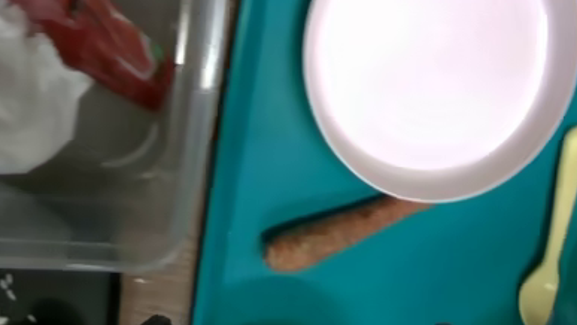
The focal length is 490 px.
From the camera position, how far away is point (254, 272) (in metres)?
0.33

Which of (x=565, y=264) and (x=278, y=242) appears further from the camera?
(x=565, y=264)

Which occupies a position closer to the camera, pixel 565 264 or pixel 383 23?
pixel 383 23

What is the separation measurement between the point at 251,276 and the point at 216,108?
11.5cm

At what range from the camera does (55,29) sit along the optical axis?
0.25 m

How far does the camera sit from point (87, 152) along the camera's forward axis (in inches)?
11.11

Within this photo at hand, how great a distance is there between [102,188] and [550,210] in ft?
1.05

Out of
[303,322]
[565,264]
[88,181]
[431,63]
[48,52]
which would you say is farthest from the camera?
[565,264]

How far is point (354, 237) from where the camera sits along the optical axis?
0.31 metres

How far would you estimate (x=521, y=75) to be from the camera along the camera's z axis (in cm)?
32.8

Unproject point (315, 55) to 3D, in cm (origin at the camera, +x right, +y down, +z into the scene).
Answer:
(1.6, -6.4, 29.2)

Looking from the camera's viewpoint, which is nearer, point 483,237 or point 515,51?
point 515,51

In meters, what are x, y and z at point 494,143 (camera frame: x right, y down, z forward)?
(0.144, -0.013, 0.335)

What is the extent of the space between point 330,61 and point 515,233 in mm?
196

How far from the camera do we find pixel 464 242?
35.2 centimetres

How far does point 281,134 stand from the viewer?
306mm

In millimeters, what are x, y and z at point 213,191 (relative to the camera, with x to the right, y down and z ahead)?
(-45, 18, 296)

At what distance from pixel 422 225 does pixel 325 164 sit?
0.09 m

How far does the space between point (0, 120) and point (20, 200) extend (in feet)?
0.17

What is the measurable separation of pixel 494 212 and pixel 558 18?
14.0cm

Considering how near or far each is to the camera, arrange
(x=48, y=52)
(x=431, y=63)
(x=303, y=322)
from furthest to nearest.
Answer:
1. (x=303, y=322)
2. (x=431, y=63)
3. (x=48, y=52)

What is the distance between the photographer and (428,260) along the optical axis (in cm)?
35.0

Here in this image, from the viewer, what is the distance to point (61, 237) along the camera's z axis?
0.707 ft
